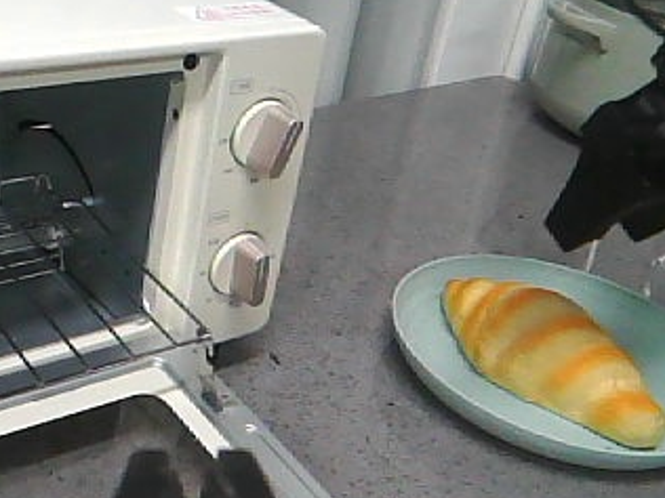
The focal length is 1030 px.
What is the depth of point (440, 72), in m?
1.05
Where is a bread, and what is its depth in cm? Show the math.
Position in the image: (520, 335)
Edges: (445, 298), (657, 404)
Apparent span = √((657 - 445)² + (404 - 298)²) = 237 px
Actual span ≈ 13.5 cm
Distance = focal length × actual span / apparent span = 1030 × 13.5 / 237 = 58.7 cm
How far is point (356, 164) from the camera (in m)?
0.85
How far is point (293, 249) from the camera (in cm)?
71.6
